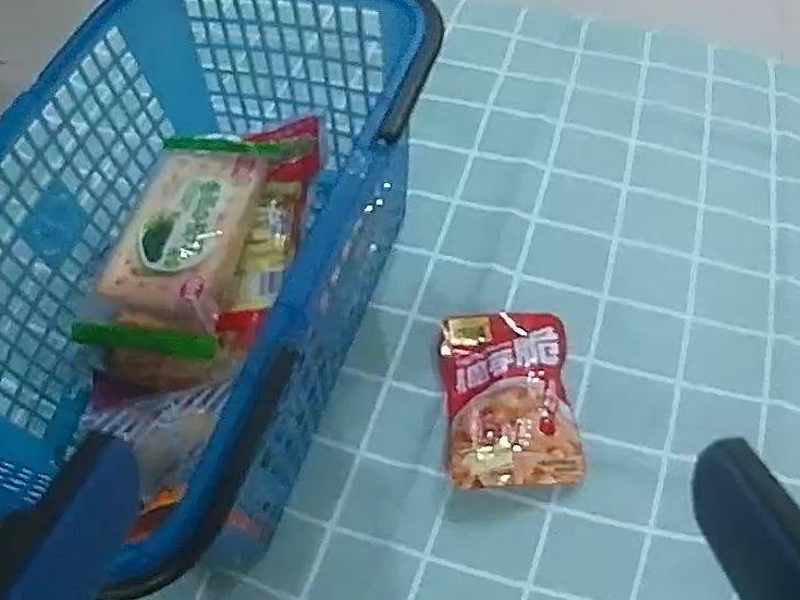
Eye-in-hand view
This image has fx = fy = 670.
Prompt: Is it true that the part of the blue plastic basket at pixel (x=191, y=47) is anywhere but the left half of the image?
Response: no

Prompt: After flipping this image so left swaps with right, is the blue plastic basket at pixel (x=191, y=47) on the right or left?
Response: right

